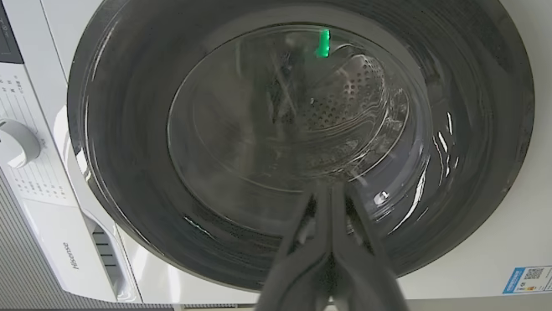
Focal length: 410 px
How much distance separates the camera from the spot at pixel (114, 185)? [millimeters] 475 millimeters
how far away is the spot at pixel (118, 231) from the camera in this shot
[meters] 0.580 meters
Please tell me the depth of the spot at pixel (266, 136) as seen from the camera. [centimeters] 51.2 centimeters
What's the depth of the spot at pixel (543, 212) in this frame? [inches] 20.9 inches
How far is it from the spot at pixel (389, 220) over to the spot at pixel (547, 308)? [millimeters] 474 millimeters
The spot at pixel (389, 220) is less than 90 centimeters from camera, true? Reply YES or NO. YES
